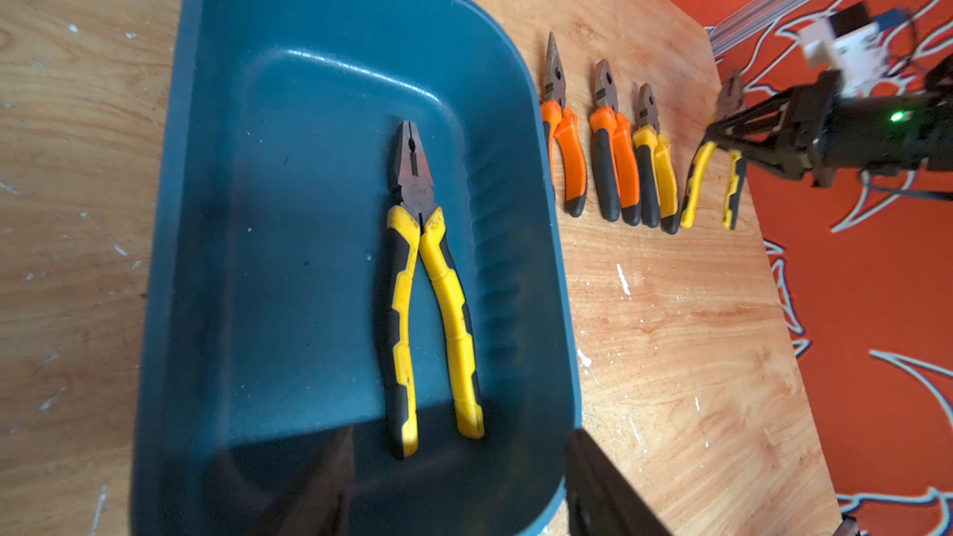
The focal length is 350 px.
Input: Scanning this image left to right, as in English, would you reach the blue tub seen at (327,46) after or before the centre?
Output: before
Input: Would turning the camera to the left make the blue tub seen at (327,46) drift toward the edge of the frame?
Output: no
